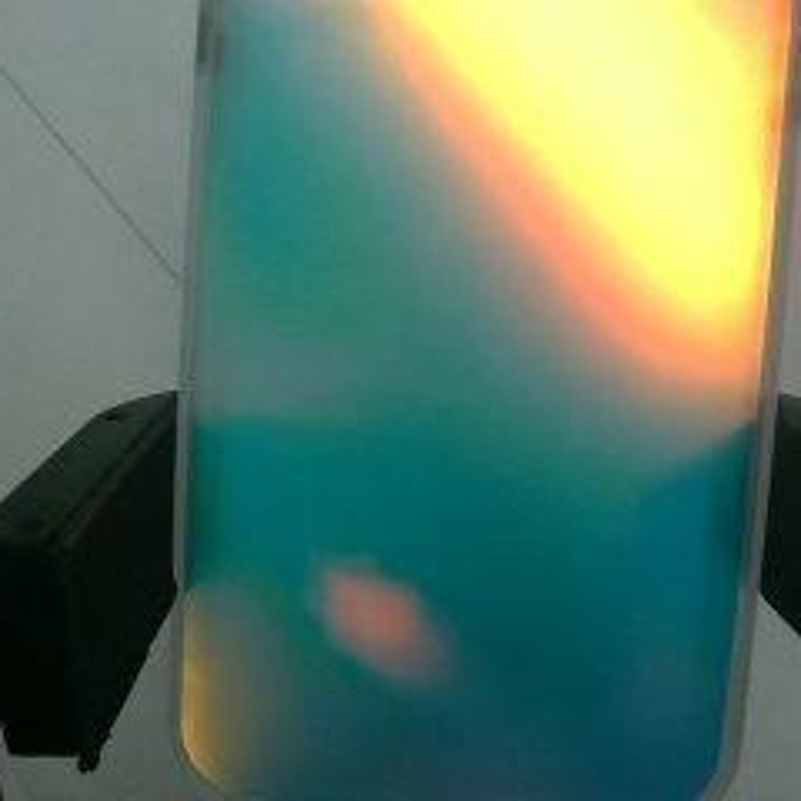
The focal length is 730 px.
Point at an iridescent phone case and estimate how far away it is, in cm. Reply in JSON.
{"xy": [478, 395], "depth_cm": 7.7}
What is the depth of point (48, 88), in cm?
20.3
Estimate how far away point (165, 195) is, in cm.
19.0
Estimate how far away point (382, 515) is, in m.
0.078
